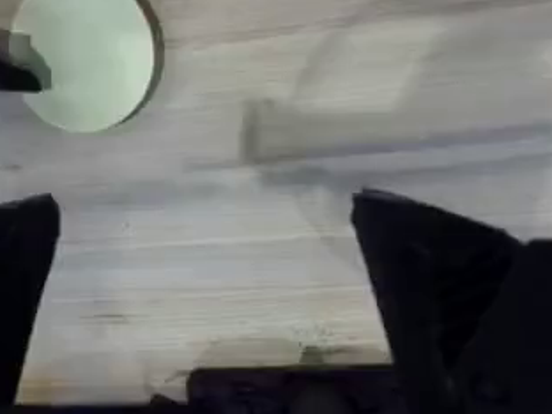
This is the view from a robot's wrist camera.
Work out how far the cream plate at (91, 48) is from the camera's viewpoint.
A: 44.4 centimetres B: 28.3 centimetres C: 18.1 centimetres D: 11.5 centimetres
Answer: A
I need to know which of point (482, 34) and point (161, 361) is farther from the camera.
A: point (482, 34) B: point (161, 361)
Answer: B
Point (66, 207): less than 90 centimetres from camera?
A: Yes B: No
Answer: A
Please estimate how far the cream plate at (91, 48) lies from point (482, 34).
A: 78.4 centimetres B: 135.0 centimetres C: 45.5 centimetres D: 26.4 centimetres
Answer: D
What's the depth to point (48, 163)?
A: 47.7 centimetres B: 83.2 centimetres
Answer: A
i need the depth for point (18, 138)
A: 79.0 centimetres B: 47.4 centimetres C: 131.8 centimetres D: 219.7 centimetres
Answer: B
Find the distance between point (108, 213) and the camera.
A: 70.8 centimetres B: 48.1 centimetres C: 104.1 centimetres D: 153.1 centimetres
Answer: B
